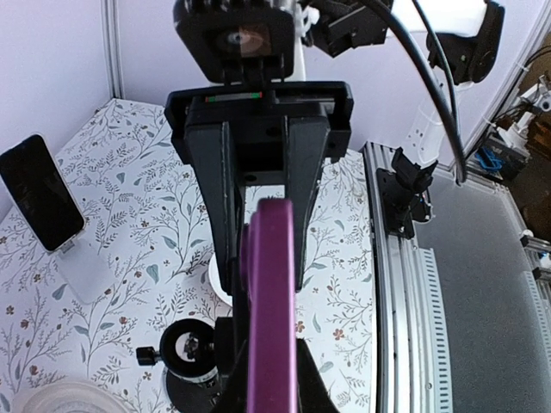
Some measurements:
1. From this vantage point, how far off is the spot at 177,265? Roughly is fine.
The depth of the spot at 177,265 is 0.44 metres.
2. Is the spot at 415,85 in excess of 0.4 metres from the lens? (yes/no)
Yes
3. How far away does the spot at 408,287 sit from the point where this was shot? Roughly is fine.
From the lens, the spot at 408,287 is about 0.48 metres away.
4. Of the spot at 470,371 and the spot at 126,18, which lies nearer to the camera?
Between the spot at 126,18 and the spot at 470,371, the nearer to the camera turns out to be the spot at 470,371.
5. Distance from the spot at 415,85 to the spot at 177,265? Roughly is fine.
The 3D distance between the spot at 177,265 and the spot at 415,85 comes to 0.66 metres.
6. Which is closer: the spot at 29,248, the spot at 292,148?
Checking the spot at 29,248 against the spot at 292,148, the one with less depth is the spot at 292,148.
7. what's the real distance the spot at 292,148 to the spot at 408,287
Roughly is fine.
The spot at 408,287 lies at a distance from the spot at 292,148 of about 0.46 metres.
